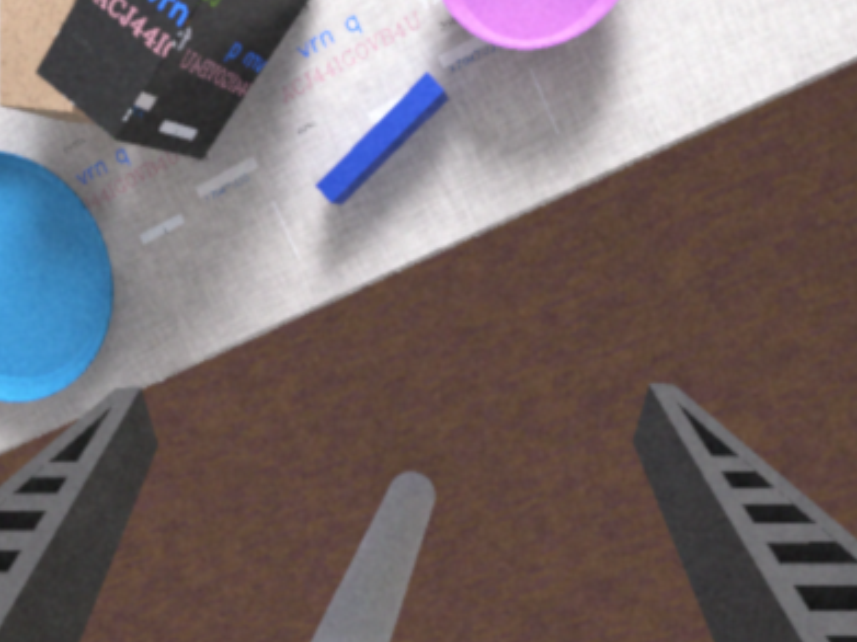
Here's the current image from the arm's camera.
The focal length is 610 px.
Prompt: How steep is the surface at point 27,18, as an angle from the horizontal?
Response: 0°

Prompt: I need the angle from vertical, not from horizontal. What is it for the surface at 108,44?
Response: 90°

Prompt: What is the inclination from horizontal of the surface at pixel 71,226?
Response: 2°

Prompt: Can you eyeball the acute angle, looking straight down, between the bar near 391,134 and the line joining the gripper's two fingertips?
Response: 42°

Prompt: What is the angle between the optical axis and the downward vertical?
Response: 12°

